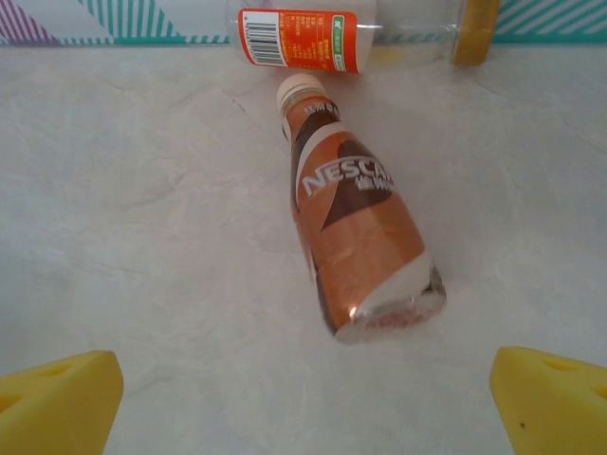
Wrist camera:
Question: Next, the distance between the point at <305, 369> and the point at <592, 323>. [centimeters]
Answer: Estimated: 14.5 centimeters.

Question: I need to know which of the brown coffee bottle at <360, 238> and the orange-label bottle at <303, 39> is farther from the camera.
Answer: The orange-label bottle.

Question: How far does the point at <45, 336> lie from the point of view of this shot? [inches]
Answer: Around 10.9 inches.

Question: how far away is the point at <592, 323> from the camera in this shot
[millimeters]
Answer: It's 177 millimeters away.

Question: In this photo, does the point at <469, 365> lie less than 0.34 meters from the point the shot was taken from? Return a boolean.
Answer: True

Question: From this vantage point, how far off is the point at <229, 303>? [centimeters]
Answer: That's 23.9 centimeters.

